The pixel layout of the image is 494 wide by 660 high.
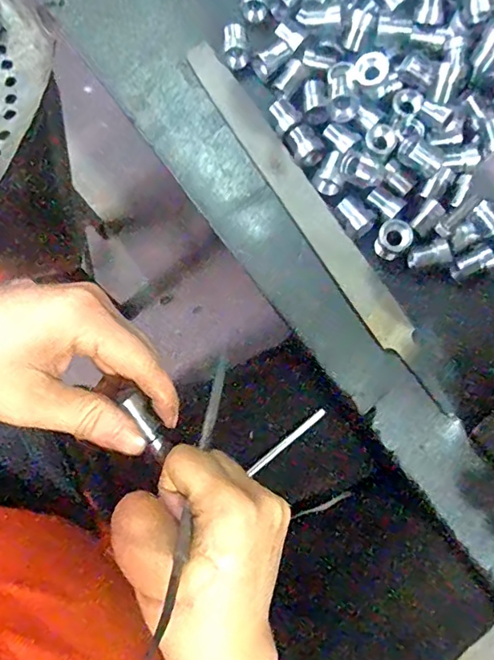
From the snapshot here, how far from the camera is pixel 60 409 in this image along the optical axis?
230mm

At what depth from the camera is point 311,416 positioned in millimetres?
378

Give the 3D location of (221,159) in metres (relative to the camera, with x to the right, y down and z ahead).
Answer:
(-0.018, -0.118, 0.361)

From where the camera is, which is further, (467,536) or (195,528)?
(467,536)

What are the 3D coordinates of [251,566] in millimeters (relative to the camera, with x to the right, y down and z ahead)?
(2, 106, 234)

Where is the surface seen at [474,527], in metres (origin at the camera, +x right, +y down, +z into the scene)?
(0.139, 0.120, 0.316)

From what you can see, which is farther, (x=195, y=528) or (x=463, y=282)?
(x=463, y=282)

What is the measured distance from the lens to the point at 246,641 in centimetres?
24.0

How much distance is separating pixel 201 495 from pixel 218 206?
0.660ft

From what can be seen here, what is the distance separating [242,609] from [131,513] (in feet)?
0.217

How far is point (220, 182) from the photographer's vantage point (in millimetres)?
359

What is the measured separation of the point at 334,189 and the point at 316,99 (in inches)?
2.43

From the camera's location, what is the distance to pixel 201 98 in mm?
368

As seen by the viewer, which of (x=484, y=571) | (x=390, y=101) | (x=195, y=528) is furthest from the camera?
(x=390, y=101)

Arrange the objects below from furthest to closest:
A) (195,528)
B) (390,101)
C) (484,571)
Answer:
(390,101)
(484,571)
(195,528)

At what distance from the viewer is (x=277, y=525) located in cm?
24.2

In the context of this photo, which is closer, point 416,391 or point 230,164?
point 416,391

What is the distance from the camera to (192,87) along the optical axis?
14.56 inches

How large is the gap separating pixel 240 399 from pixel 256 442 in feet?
0.109

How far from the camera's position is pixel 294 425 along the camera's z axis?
1.247 ft

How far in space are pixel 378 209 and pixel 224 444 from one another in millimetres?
196

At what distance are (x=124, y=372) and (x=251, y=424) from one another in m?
0.167

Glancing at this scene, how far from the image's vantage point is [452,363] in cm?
32.2
